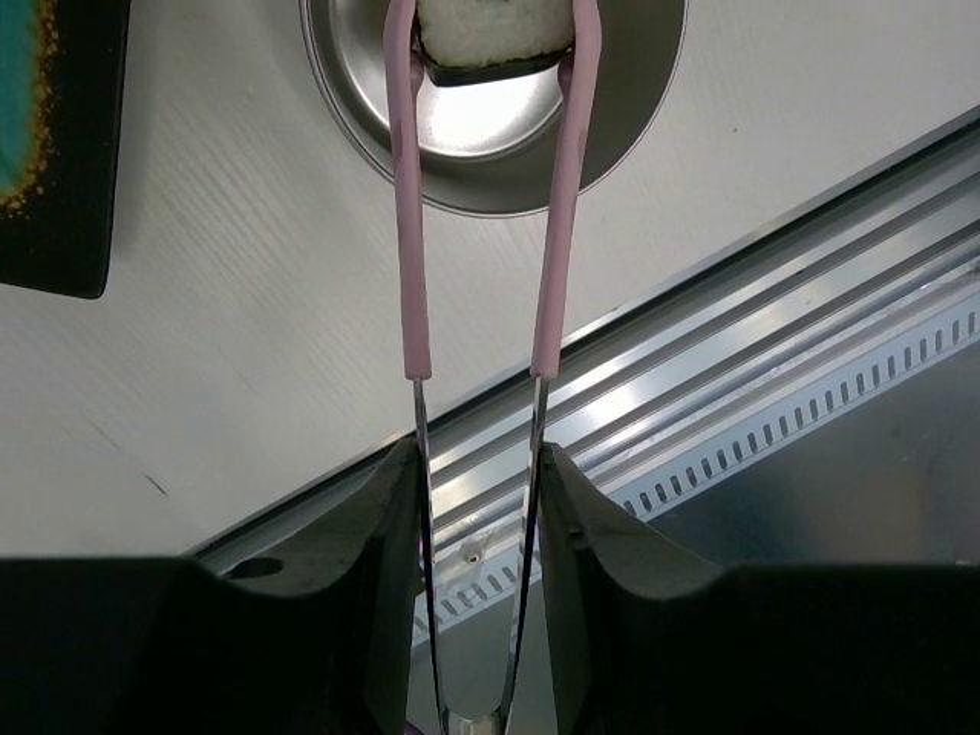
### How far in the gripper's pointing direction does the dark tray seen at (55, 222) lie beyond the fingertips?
9 centimeters from the fingertips.

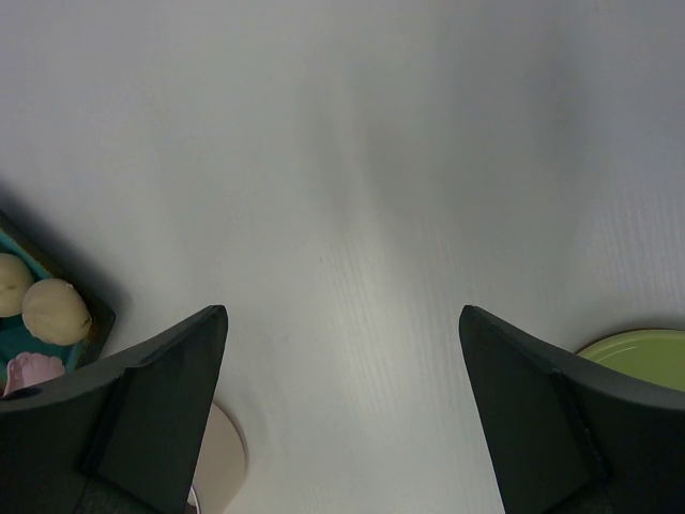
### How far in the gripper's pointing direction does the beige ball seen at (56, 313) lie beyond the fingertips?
10 centimeters from the fingertips.

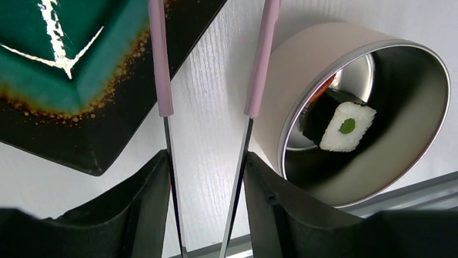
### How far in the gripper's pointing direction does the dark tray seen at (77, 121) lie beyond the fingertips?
3 centimeters from the fingertips.

